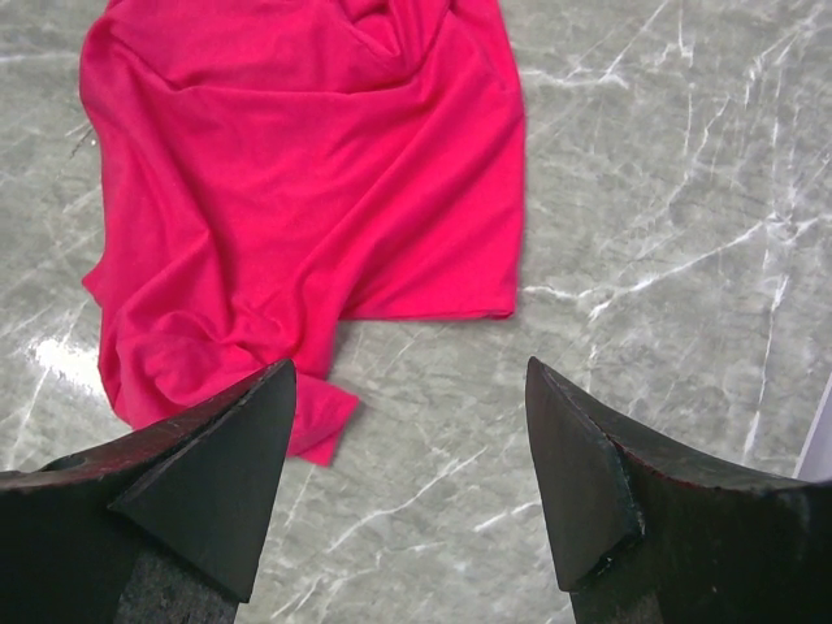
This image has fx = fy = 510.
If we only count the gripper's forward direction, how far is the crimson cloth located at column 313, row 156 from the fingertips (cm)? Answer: about 25.7 cm
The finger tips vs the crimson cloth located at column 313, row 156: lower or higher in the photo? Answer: lower
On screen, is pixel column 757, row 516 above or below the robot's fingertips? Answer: below
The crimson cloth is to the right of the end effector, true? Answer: no
